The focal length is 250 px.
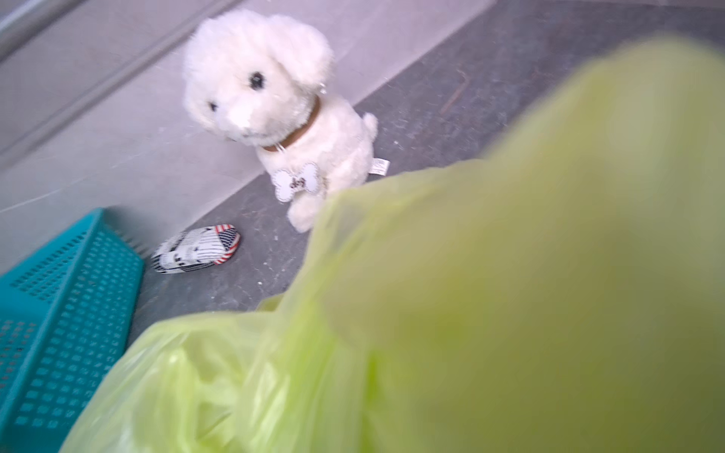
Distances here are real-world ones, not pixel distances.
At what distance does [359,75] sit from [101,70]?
394mm

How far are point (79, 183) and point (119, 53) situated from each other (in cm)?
21.3

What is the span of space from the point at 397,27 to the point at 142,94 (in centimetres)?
44.4

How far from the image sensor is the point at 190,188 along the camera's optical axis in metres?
0.483

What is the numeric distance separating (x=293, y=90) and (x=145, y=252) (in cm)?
45.8

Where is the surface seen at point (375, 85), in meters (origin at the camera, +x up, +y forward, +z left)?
(0.253, 0.525, -0.029)

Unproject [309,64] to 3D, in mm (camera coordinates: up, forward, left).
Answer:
(124, 222, 46)

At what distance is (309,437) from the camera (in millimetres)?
139

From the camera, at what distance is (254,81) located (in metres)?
0.227

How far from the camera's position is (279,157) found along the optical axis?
0.292 meters

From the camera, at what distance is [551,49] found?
0.374m

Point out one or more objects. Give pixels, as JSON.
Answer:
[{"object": "bag", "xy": [511, 293]}]

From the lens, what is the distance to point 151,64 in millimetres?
369

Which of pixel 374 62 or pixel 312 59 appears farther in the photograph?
pixel 374 62

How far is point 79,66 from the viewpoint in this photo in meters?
0.342

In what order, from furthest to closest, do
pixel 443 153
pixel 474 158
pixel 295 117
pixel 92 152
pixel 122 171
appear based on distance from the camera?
pixel 122 171, pixel 92 152, pixel 443 153, pixel 474 158, pixel 295 117

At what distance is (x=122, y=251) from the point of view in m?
0.430

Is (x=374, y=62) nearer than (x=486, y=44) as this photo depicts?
No
